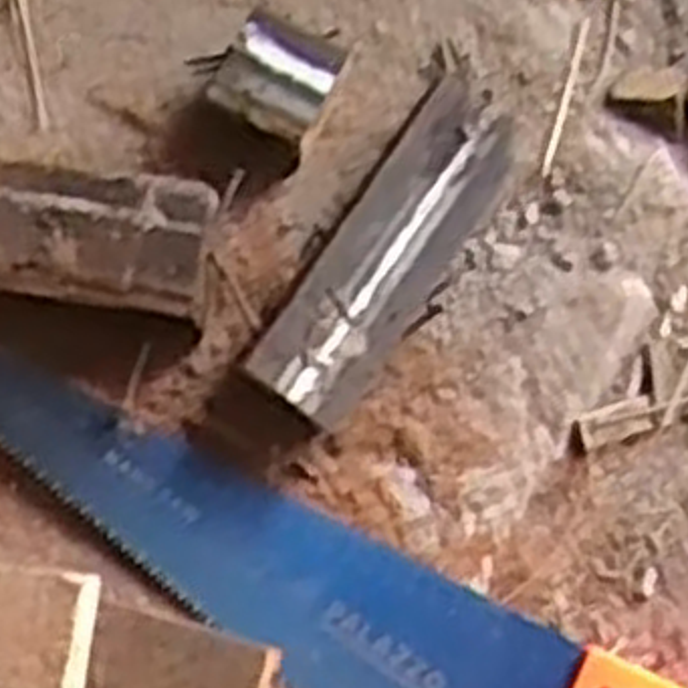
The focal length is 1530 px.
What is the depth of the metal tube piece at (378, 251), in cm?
67.7
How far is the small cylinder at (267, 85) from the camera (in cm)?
69.8
